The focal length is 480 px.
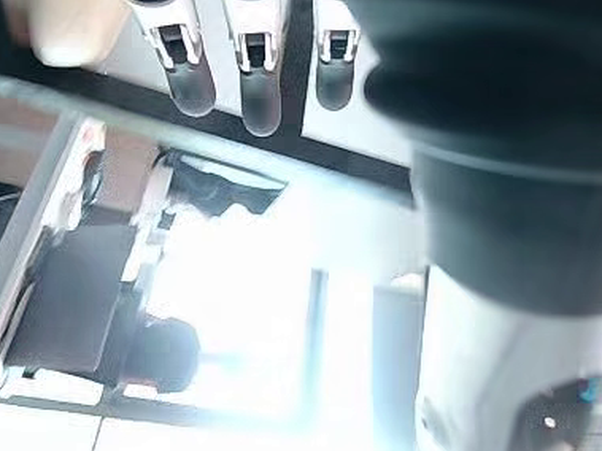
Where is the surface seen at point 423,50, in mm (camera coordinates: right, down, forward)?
(16, -23, 61)

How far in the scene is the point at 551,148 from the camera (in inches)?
2.37

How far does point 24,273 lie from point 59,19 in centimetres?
87.9

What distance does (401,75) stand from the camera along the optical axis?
64mm

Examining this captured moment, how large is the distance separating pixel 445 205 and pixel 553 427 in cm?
4.5

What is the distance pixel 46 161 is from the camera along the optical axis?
969 mm

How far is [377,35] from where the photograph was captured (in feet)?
0.210

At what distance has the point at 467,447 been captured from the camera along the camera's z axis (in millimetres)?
89

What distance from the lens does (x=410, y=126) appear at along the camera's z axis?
0.066 metres

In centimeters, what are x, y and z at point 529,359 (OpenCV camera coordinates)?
(3.5, 2.0, 7.6)

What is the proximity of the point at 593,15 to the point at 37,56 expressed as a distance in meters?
0.244

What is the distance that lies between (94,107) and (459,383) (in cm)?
23.0

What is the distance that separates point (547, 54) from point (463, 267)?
0.030 m

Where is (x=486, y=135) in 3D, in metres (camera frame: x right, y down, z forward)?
(0.024, -0.012, 0.061)

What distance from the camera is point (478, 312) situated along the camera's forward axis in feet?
0.238

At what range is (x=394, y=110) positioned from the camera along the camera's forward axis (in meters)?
0.066

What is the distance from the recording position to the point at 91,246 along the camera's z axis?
1050mm

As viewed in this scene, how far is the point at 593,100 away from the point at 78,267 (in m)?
1.100
